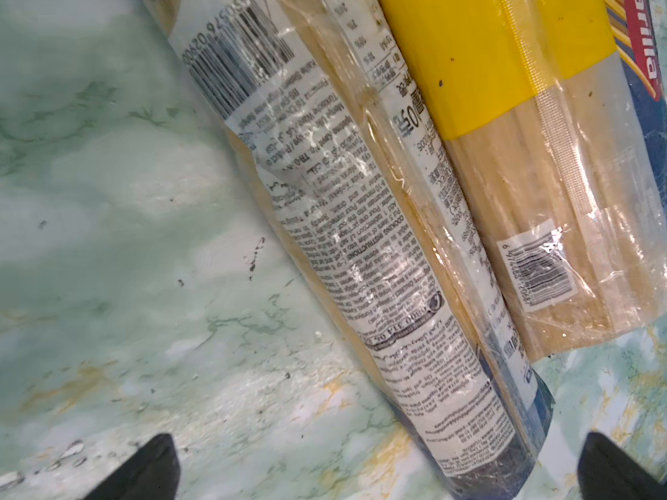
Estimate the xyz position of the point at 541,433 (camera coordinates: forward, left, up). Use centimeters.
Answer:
(20.6, -10.8, -8.7)

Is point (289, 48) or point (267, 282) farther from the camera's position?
point (267, 282)

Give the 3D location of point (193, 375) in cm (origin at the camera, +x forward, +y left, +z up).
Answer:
(14.9, 4.6, -3.9)

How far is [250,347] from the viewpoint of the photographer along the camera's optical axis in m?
0.157

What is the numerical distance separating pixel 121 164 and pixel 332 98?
0.066 meters

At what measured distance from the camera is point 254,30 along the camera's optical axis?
0.364 feet

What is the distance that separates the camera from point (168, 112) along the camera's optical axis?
0.437ft

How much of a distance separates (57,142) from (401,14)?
0.112m

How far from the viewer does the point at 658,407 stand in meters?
0.345

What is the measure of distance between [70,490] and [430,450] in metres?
0.132

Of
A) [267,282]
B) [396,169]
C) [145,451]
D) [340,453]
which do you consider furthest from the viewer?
[340,453]

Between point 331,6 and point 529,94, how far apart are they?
0.076 m

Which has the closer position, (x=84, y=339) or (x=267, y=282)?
(x=84, y=339)

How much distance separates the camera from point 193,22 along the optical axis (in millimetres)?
111

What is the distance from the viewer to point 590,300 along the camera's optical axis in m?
0.171

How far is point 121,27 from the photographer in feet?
0.407

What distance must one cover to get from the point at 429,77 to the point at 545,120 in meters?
0.046

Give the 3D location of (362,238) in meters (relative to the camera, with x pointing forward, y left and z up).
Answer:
(0.134, -0.010, 0.004)

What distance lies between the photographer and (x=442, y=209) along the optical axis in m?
0.147

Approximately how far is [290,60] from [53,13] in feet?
0.212

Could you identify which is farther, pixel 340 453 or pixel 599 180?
pixel 340 453

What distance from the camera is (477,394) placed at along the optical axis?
17.2 centimetres

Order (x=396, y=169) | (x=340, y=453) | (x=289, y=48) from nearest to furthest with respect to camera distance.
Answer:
1. (x=289, y=48)
2. (x=396, y=169)
3. (x=340, y=453)
